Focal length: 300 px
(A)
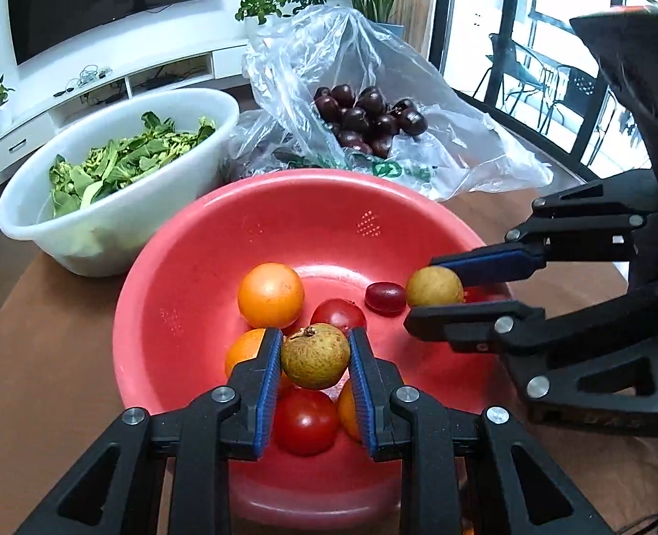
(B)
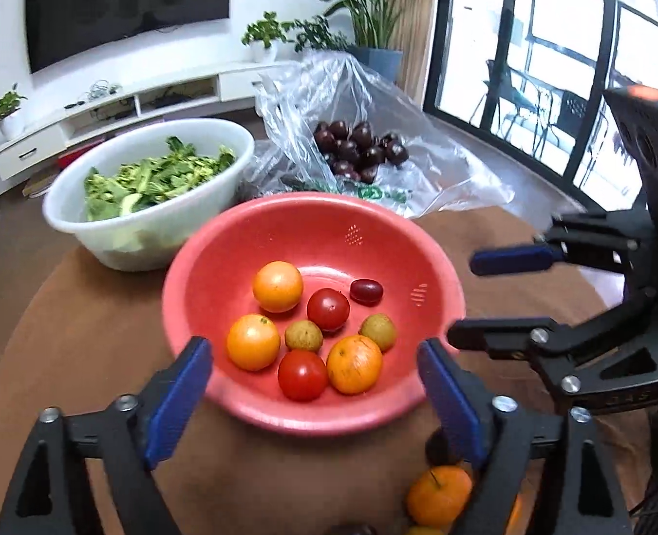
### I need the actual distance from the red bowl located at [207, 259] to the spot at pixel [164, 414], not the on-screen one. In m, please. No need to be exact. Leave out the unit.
0.15

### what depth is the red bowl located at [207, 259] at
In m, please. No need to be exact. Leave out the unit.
0.20

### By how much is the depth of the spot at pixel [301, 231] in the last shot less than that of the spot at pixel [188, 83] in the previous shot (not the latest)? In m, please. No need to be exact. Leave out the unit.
1.08

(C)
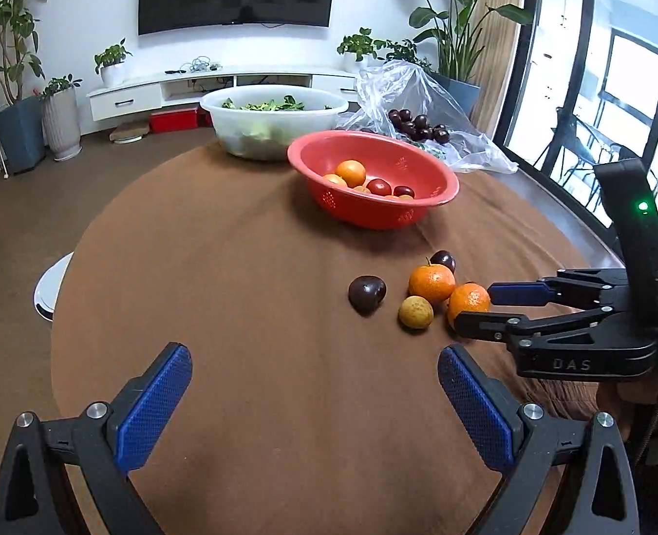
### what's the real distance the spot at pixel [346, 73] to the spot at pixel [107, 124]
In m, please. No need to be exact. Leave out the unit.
1.77

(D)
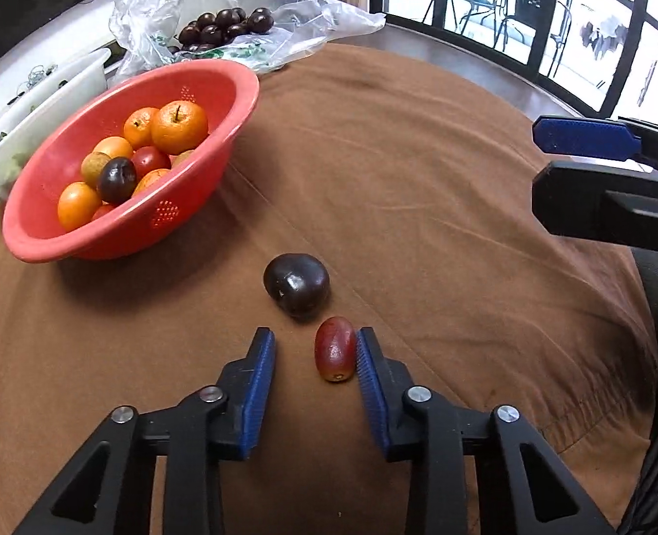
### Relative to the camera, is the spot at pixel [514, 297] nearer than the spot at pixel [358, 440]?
No.

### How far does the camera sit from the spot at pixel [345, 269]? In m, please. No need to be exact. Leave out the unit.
0.15

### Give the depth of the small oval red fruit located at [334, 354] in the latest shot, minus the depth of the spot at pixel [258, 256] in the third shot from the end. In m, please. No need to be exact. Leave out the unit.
-0.13

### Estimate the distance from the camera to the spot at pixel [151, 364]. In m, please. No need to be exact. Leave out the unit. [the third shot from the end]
0.19

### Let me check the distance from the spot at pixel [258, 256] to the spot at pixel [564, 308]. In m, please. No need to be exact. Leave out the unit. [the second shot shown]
0.33

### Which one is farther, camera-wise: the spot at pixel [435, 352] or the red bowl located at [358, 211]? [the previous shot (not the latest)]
red bowl located at [358, 211]

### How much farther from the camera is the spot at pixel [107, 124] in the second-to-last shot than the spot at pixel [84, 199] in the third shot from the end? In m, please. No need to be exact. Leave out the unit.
1.33

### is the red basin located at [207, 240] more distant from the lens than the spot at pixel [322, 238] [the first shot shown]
No.

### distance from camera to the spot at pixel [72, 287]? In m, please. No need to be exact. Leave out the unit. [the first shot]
0.18

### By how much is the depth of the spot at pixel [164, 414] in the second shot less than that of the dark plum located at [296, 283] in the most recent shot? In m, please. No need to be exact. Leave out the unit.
0.05

